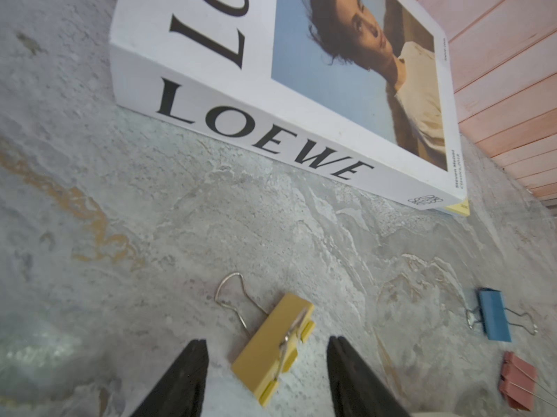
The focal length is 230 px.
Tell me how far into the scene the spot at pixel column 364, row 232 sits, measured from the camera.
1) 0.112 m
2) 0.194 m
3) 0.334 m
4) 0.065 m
2)

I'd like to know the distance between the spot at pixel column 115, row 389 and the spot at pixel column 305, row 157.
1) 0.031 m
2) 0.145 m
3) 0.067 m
2)

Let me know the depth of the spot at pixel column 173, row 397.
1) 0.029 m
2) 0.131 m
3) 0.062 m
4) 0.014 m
3)

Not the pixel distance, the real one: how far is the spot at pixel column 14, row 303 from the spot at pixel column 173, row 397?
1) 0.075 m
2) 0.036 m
1)

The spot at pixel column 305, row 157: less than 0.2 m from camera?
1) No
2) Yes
2)

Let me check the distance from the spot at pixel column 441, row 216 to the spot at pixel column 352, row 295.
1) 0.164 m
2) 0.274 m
1)

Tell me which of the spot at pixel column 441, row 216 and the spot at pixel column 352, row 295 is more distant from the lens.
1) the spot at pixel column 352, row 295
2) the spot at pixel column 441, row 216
2)

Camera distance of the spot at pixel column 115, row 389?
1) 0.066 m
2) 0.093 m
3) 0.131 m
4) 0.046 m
2)

